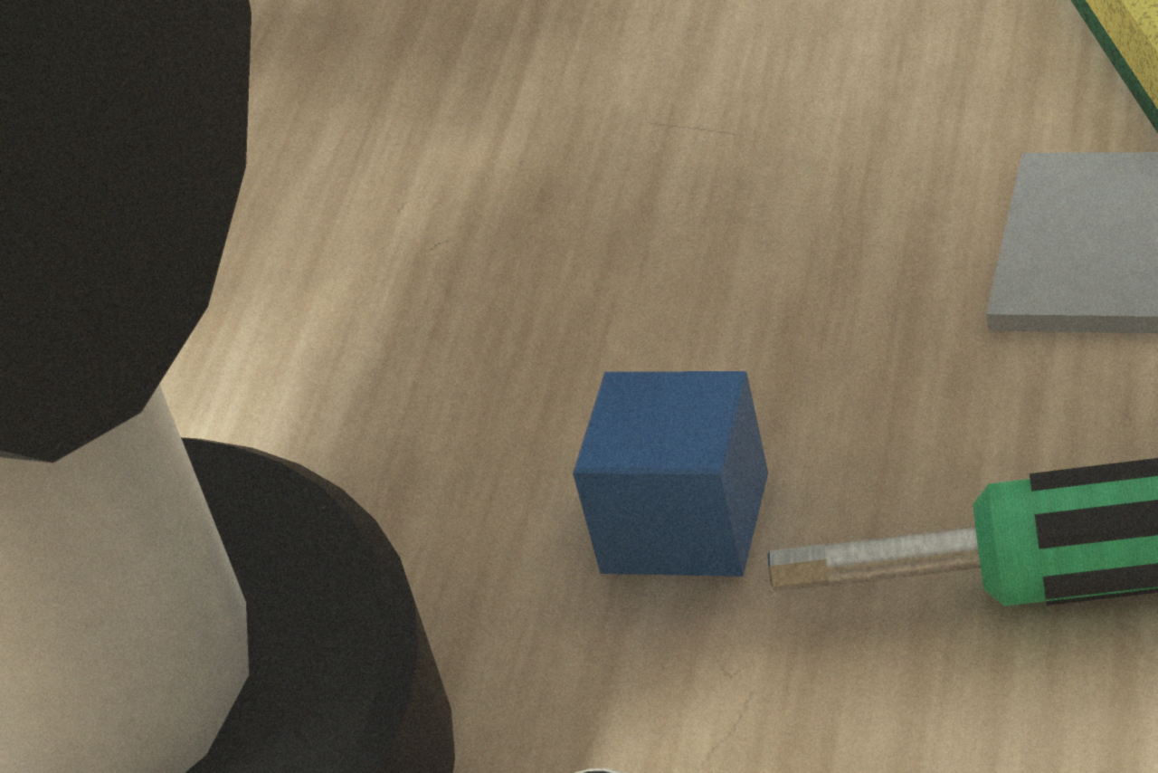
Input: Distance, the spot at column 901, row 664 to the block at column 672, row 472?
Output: The distance is about 0.051 m.
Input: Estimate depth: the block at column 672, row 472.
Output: The camera is 0.483 m from the block at column 672, row 472.
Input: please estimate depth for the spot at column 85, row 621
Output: Looks like 0.413 m.
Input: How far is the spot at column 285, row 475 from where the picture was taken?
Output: It's 0.489 m away.
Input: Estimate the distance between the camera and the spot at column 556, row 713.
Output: About 0.482 m from the camera.
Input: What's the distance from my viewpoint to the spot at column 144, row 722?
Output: That's 0.430 m.
